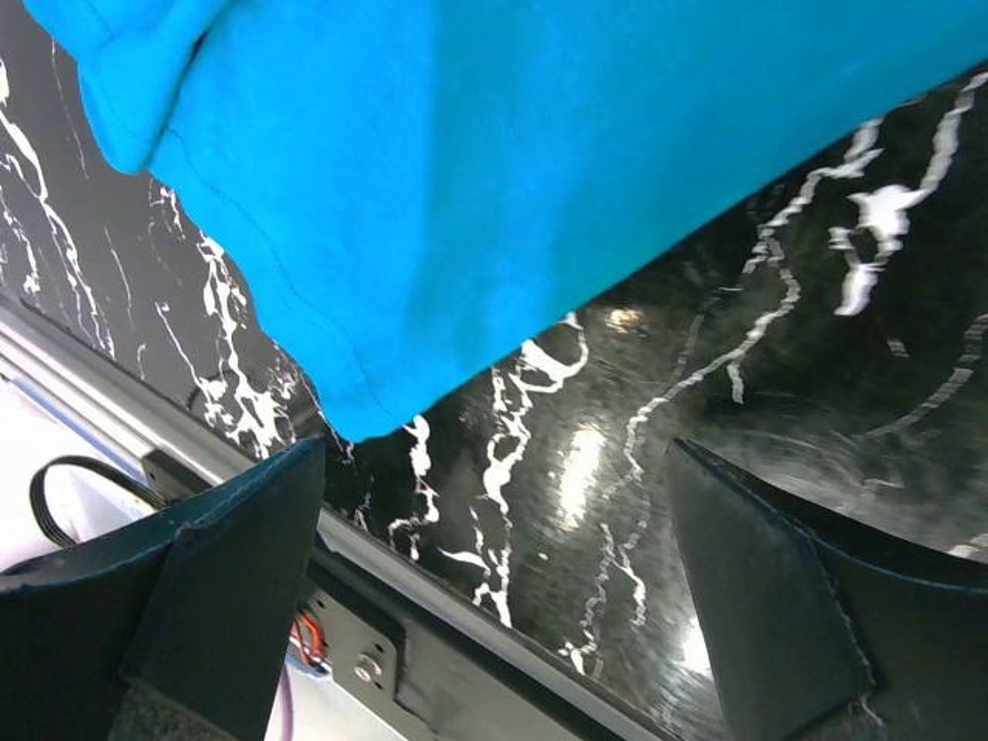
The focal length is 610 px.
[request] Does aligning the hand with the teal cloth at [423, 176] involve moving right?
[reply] No.
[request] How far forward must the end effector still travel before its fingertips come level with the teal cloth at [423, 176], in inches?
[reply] 2.5 in.
